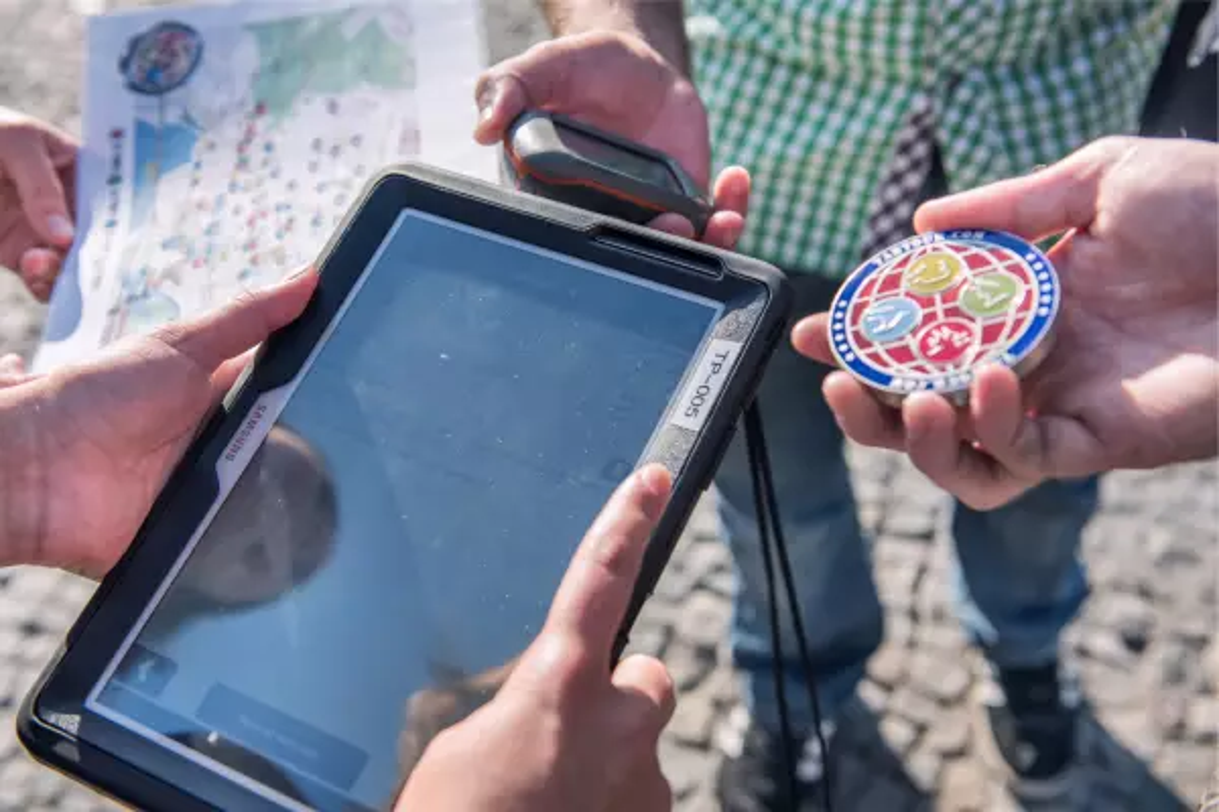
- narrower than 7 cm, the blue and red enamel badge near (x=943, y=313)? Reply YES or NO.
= NO
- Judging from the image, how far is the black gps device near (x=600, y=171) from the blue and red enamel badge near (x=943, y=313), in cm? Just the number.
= 13.7
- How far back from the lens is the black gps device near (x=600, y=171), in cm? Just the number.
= 66.7
